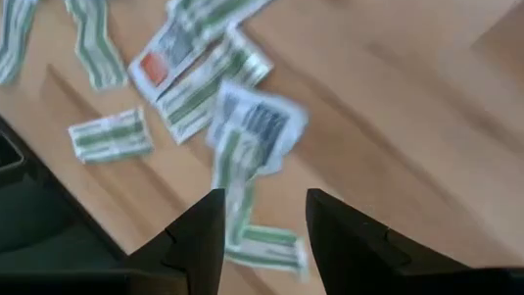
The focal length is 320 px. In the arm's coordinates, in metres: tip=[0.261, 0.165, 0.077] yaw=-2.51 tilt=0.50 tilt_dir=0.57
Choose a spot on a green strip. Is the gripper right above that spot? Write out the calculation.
Green strip: at (9, 7)
Spot straight below the gripper: (329, 136)
Gap right in the image ≈ -0.266 m
Gap up in the image ≈ 0.075 m
Image right, in the arm's axes = (cos(yaw), sin(yaw)) = (cos(-2.51), sin(-2.51)) = (-0.807, -0.590)
Image up, in the arm's axes = (-sin(yaw), cos(yaw)) = (0.590, -0.807)
Move = gap right × image right + gap up × image up = -0.266 × (-0.807, -0.590) + 0.075 × (0.590, -0.807) = (0.259, 0.096) m
Goal = tip + move = (0.261, 0.165) + (0.259, 0.096) = (0.520, 0.261) m
Length of the move = √(0.259² + 0.096²) = 0.276 m
Lined up (within 0.02 m)? 0.276 ≥ 0.02, so no
